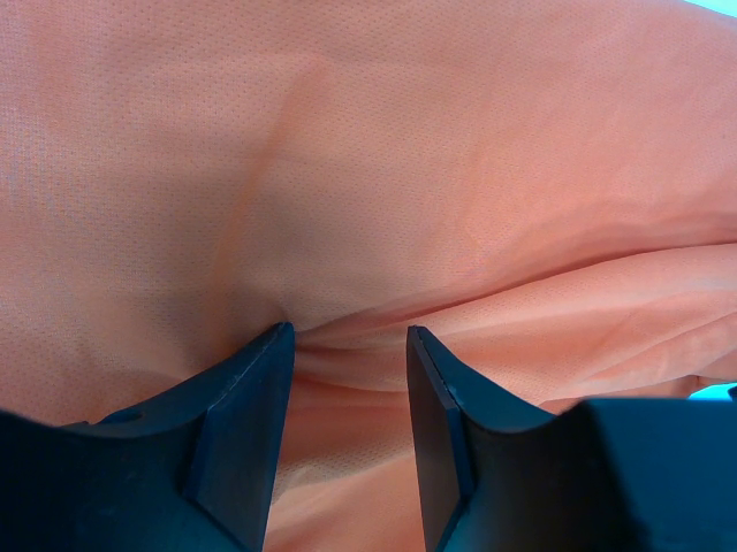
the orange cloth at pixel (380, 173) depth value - 13.6 cm.
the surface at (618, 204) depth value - 18.9 cm.
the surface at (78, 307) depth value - 11.7 cm.
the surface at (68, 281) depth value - 11.3 cm.
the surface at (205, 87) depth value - 10.8 cm.
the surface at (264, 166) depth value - 12.1 cm.
